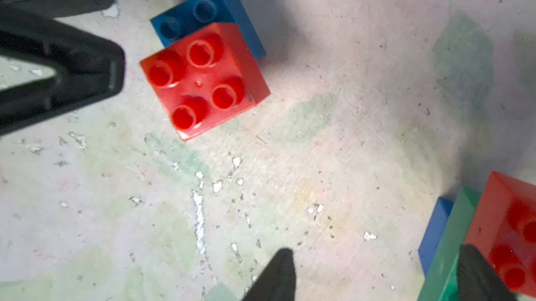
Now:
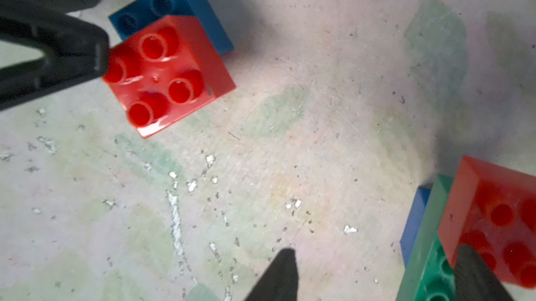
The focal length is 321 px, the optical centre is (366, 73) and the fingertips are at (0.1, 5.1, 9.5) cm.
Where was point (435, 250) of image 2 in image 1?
[457, 260]
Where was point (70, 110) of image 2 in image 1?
[101, 107]
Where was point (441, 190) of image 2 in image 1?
[467, 203]
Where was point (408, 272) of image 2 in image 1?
[428, 281]
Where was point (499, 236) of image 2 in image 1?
[529, 252]
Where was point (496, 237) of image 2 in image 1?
[526, 253]
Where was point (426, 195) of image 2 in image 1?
[449, 207]
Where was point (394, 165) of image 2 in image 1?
[416, 175]
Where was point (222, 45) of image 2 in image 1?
[257, 52]
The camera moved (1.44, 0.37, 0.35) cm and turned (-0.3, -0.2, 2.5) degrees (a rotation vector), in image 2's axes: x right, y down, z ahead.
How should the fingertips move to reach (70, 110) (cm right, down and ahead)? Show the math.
Match in image 1: (101, 107)
Lens distortion: small
Without the rotation = (101, 107) rotated by (0.3, 0.2, -2.5) degrees = (105, 117)
Disparity in x = 105 - 70 = 35 px
Pixels from centre = 105 - 366 = -261 px
Depth = (focal length * move right - pixels from centre * move ahead) / disparity = (321 * 1.44 - (-261) * 0.35) / 35 = (462.24 - (-91.35)) / 35 = 553.59 / 35 = 15.8 cm
Right of the camera ≈ -14.7 cm
Down from the camera ≈ 1.7 cm
From the fingertips = (right, down, depth) - fingertips = (-14.7, 1.7, 15.8) - (0.1, 5.1, 9.5) = (-14.8, -3.4, 6.3) cm
Would closing now pinch that exact spot? no
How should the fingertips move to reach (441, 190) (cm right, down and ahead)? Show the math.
Match in image 1: (467, 203)
Lens distortion: small
Without the rotation = (467, 203) rotated by (0.3, 0.2, -2.5) degrees = (474, 197)
Disparity in x = 474 - 441 = 33 px
Pixels from centre = 474 - 366 = 108 px
Depth = (focal length * move right - pixels from centre * move ahead) / disparity = (321 * 1.44 - 108 * 0.35) / 33 = (462.24 - 37.8) / 33 = 424.44 / 33 = 12.9 cm
Right of the camera ≈ 3.0 cm
Down from the camera ≈ 4.4 cm
From the fingertips = (right, down, depth) - fingertips = (3.0, 4.4, 12.9) - (0.1, 5.1, 9.5) = (2.9, -0.7, 3.4) cm
Would closing now pinch that exact spot? no
